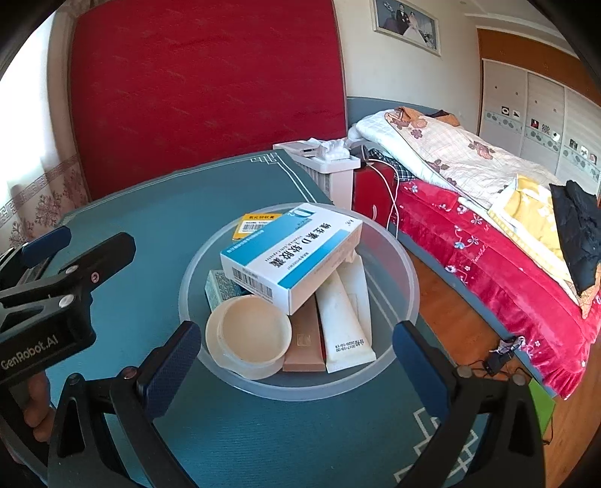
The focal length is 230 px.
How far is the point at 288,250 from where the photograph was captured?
0.165 meters

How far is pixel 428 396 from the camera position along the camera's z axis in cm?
6.4

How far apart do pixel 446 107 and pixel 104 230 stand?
3.333 metres

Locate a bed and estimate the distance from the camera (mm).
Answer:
(488,210), 818 mm

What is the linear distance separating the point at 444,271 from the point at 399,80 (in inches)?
73.00

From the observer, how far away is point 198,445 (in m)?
0.122

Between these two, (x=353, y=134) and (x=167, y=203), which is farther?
(x=353, y=134)

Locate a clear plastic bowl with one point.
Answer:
(408,270)

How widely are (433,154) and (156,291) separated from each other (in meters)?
1.449

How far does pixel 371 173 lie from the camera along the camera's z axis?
99.0 centimetres

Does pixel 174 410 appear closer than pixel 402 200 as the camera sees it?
Yes

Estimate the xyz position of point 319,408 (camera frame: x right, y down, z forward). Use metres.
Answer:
(0.018, 0.115, 0.149)

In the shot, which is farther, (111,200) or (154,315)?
(111,200)

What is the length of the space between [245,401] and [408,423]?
0.130m

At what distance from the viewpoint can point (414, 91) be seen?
5.573 ft

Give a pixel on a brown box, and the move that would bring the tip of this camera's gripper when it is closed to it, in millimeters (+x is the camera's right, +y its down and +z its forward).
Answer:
[304,338], offset (6, 23, 35)

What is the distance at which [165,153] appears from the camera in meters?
1.025

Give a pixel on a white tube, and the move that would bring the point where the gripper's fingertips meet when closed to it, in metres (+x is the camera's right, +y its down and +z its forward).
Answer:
[344,319], offset (0.037, 0.011, 0.044)

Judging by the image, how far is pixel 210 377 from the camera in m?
0.169

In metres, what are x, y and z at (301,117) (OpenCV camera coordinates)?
(0.036, -0.886, 1.273)

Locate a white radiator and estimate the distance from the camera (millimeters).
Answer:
(331, 165), 875 millimeters

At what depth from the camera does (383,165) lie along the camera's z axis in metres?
1.059

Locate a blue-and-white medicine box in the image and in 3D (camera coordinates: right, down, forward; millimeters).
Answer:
(291, 253), at (-3, -3, 161)
